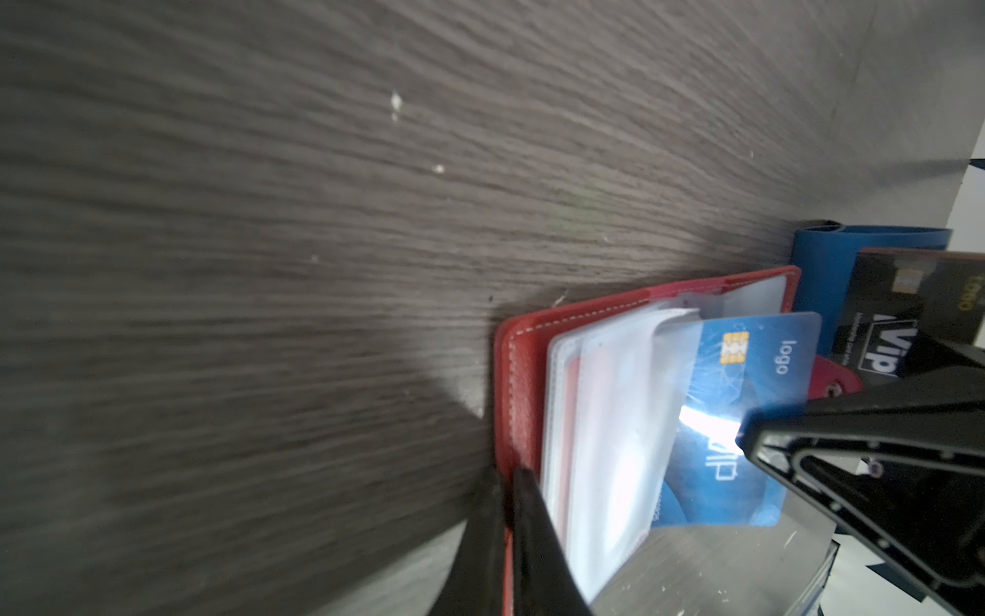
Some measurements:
1. In the image, to point at the blue chip card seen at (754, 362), up or down for the end effector? Tell me briefly.
Up, in its own frame.
2. After going 5.7 centimeters forward, am I still short of the blue chip card? True or false?
false
3. How big is the sideways gap from the hand to the blue chip card, and which way? Answer in a sentence.
That's 8.2 centimeters to the right.
